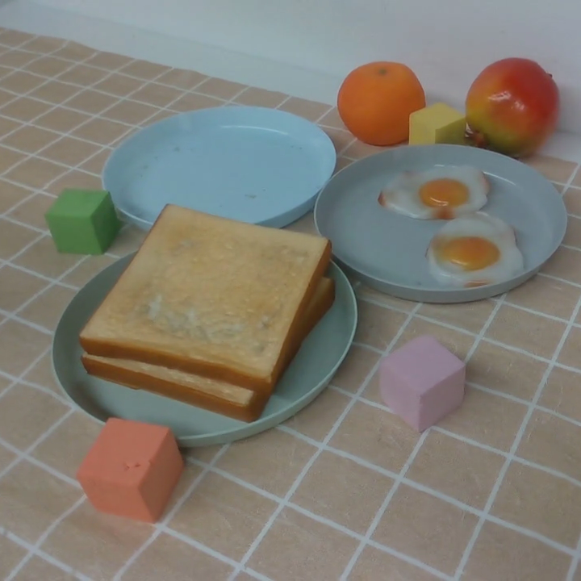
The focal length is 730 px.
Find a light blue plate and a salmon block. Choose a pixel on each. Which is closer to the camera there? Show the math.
Light blue plate: at (233, 162), depth ≈ 62.5 cm
Salmon block: at (129, 470), depth ≈ 36.1 cm
Comparison: 36.1 < 62.5
Closer: salmon block
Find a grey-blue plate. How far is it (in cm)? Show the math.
Pixel: (380, 239)
Opposite edges: (315, 224), (566, 224)
Apparent size = 566 - 315 = 251 px
Actual size ≈ 18.4 cm
Distance = focal length * actual size / apparent size = 730 * 18.4 / 251 = 53.5 cm
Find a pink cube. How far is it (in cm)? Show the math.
Pixel: (420, 369)
Opposite edges: (393, 351), (452, 410)
Apparent size = sqrt((452 - 393)^2 + (410 - 351)^2) = 83 px
Actual size ≈ 4.8 cm
Distance = focal length * actual size / apparent size = 730 * 4.8 / 83 = 42.2 cm
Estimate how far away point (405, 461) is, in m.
0.401
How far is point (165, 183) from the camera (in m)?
0.605
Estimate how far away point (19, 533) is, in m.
0.374
